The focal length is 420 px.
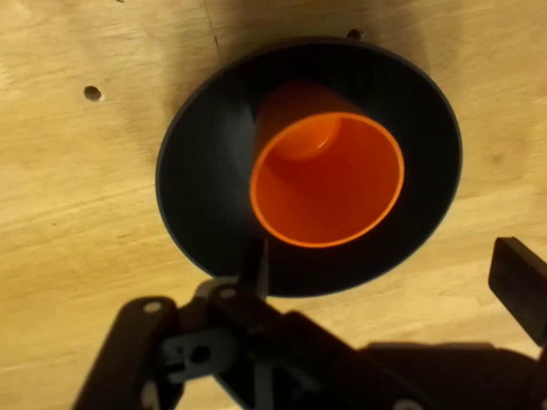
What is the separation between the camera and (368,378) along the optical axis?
74 mm

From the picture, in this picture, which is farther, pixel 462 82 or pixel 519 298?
pixel 462 82

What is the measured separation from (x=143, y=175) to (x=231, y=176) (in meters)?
0.060

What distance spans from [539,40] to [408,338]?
0.300m

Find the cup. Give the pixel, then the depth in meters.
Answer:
[331, 181], 0.249 meters

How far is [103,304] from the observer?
362 millimetres

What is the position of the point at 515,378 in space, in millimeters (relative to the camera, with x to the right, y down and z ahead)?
(50, 36, 82)

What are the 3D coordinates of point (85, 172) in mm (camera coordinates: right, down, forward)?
(-124, -21, 286)

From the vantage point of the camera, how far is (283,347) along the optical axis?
0.086 metres

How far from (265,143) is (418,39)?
0.128 m

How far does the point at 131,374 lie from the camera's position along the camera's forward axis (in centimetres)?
8.6

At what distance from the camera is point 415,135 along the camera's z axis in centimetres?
24.3

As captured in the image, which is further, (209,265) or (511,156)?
(511,156)

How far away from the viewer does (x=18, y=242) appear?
318 millimetres

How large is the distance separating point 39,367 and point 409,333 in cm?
35.8

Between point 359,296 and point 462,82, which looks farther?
point 359,296

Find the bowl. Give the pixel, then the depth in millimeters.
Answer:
(201, 177), 264 millimeters

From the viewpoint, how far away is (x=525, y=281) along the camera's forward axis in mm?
131

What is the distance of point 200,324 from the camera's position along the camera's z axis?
0.112m
